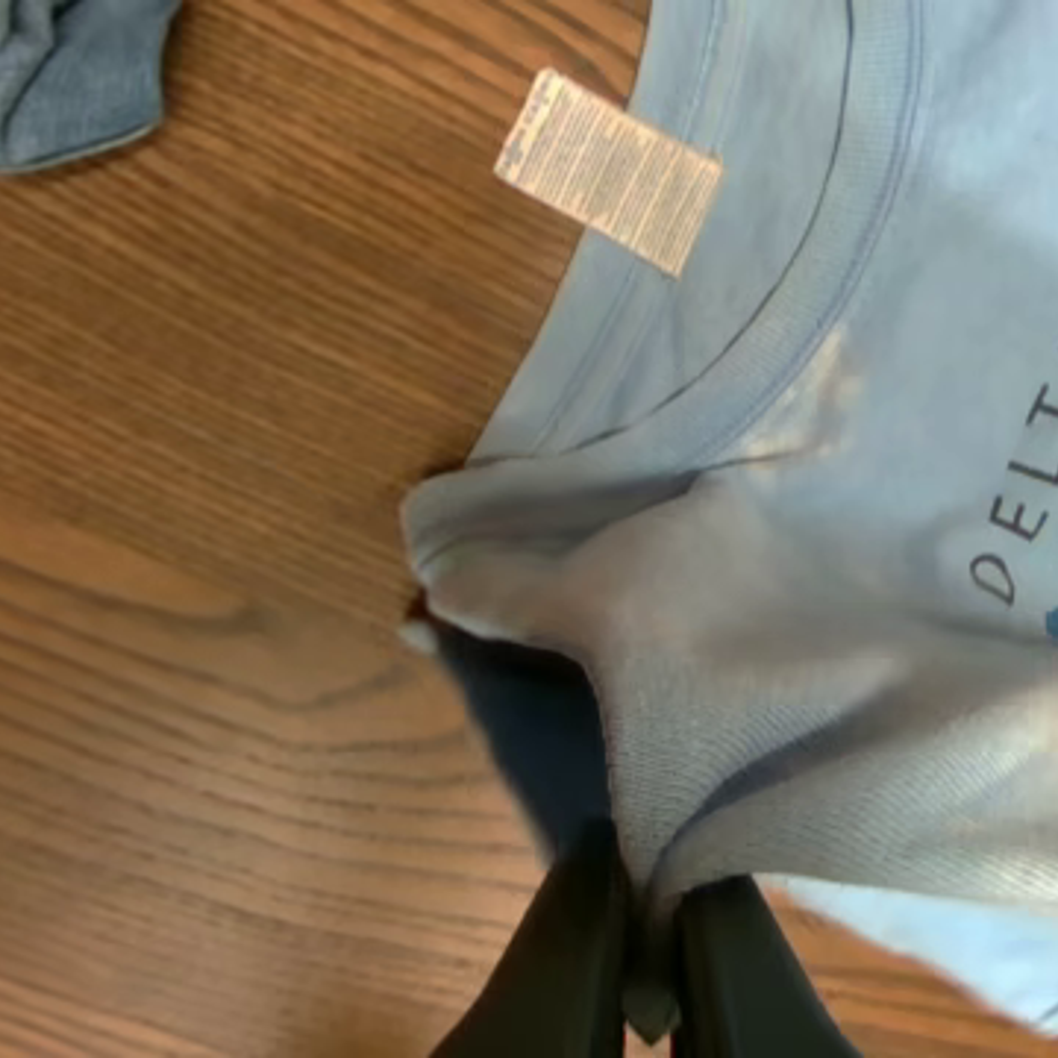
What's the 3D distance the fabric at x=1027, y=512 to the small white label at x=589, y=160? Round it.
Estimated: 6 in.

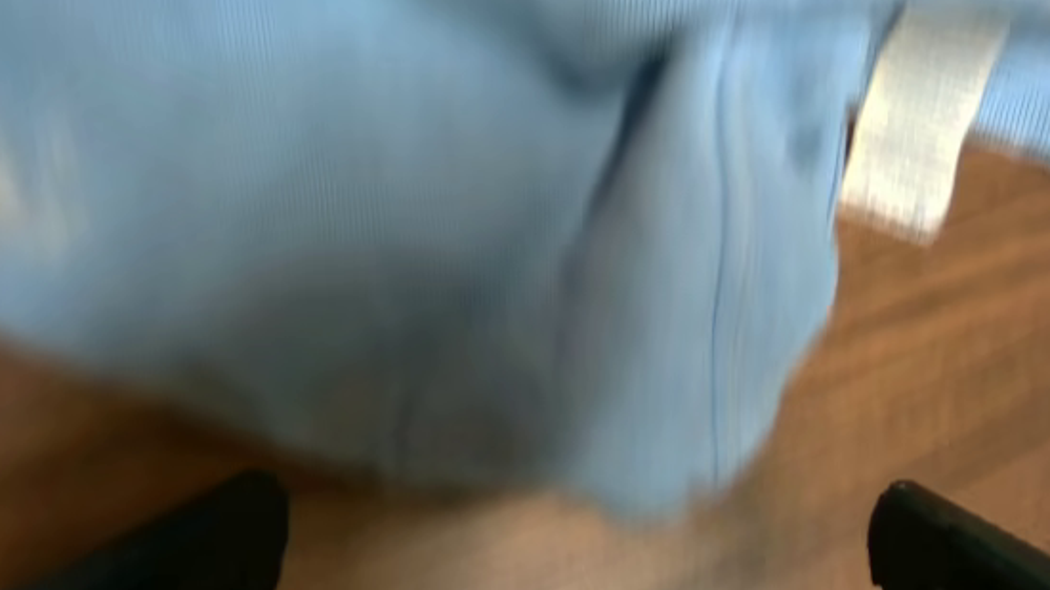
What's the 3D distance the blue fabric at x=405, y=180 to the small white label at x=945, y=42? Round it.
Estimated: 5 in.

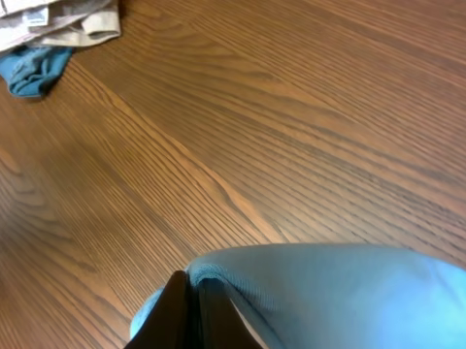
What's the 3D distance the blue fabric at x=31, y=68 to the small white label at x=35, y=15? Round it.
Estimated: 3 in.

